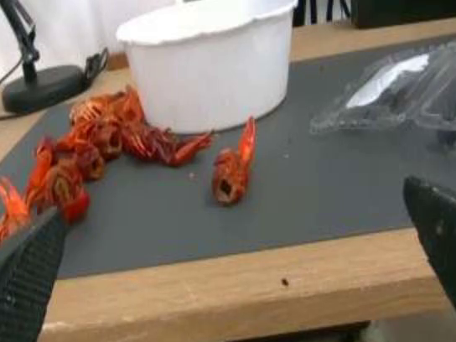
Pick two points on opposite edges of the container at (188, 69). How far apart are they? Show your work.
Physical span ≈ 17.9 cm
Edges: (134, 80), (289, 49)
Span in the image = √((289 − 134)² + (80 − 49)²) = 158 px
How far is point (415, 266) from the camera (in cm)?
24.7
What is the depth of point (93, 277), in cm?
29.5
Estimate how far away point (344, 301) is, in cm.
24.6
